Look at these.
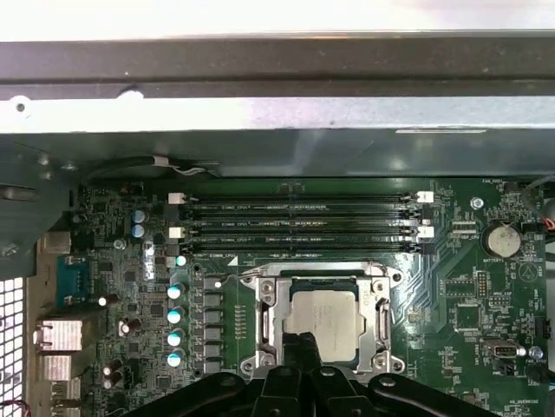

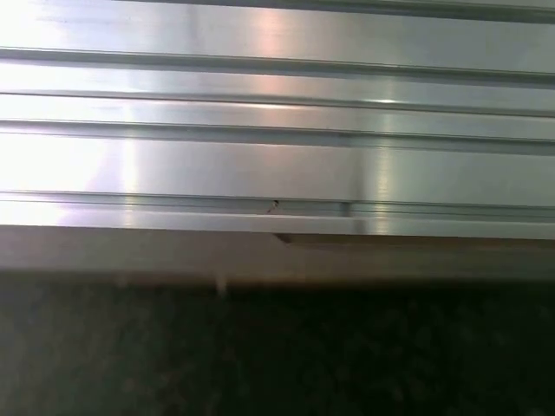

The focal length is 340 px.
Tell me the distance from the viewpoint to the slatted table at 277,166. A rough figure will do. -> 0.20 metres
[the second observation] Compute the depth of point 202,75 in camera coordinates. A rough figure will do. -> 0.20 metres
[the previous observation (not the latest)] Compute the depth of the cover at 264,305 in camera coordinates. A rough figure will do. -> 0.21 metres
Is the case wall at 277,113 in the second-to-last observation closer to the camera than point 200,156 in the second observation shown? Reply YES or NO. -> YES
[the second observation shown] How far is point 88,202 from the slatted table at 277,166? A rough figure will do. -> 0.12 metres
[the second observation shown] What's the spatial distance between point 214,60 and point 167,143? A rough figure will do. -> 0.05 metres
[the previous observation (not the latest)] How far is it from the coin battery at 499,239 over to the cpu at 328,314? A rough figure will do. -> 0.12 metres
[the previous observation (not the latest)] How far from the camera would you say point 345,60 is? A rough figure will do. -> 0.07 metres
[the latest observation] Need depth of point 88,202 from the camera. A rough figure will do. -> 0.20 metres
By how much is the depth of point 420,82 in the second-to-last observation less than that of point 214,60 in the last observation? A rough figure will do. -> 0.13 metres
